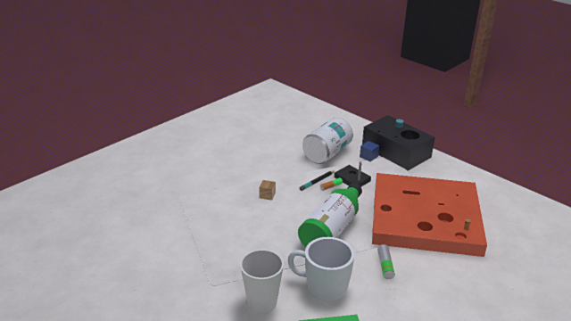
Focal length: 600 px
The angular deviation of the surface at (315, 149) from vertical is 0°.
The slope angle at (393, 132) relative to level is 0°.
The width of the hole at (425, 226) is 0.029 meters.
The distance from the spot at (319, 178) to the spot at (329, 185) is 0.035 meters.
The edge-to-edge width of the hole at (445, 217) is 0.031 meters.
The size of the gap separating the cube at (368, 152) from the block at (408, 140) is 0.007 meters.
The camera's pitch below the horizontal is 33°.
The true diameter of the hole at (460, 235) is 0.022 meters.
